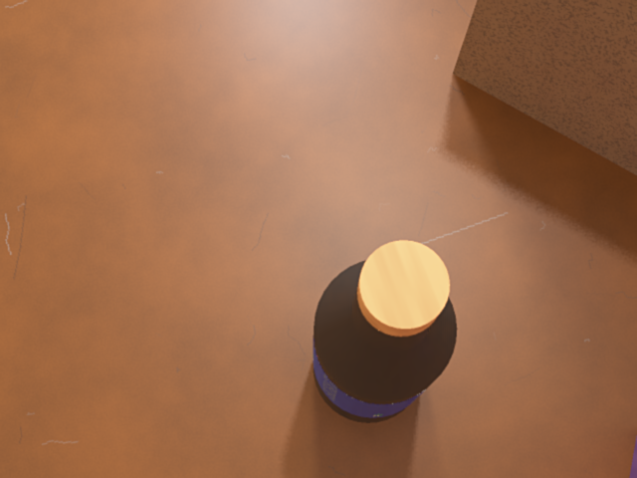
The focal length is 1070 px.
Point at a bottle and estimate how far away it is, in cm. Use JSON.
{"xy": [383, 332], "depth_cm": 36.7}
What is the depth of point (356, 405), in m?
0.485
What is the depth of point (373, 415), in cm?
52.0
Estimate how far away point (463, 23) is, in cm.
62.8
